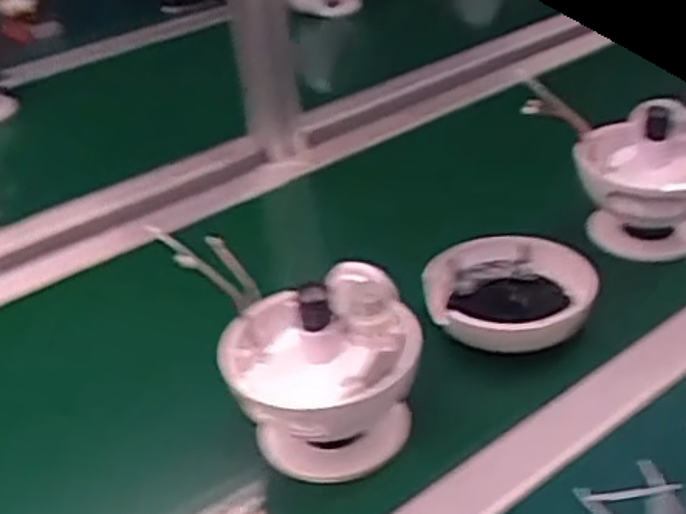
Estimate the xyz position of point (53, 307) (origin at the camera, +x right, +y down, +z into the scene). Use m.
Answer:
(-0.204, 0.035, 0.632)

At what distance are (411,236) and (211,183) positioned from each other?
1.154 feet

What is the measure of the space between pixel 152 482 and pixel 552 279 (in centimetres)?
35.8

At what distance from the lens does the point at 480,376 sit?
0.68 metres

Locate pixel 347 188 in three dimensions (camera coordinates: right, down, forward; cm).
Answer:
(0.6, -8.1, 104.9)

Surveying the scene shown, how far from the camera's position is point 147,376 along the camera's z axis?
637mm

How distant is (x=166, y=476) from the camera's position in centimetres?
71.2

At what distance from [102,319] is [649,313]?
435 mm

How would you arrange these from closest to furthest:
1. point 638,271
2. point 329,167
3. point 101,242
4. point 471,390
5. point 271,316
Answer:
point 271,316, point 471,390, point 638,271, point 101,242, point 329,167

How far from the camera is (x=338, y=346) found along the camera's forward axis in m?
0.55

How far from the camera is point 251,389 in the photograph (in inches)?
22.04

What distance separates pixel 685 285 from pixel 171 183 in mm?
535

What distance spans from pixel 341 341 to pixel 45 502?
317 millimetres

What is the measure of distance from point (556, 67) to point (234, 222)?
0.62 metres

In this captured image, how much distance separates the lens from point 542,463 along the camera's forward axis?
55.3 centimetres

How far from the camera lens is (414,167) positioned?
44.49 inches

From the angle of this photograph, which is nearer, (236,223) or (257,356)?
(257,356)

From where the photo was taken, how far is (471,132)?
1193 mm

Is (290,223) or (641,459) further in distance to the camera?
(290,223)

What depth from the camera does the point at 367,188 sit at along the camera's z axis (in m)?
1.08

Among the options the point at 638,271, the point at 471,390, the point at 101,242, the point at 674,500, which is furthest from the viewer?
the point at 101,242

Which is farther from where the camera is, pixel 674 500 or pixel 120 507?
pixel 120 507

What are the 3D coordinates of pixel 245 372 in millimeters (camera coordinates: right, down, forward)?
(-60, 72, 553)
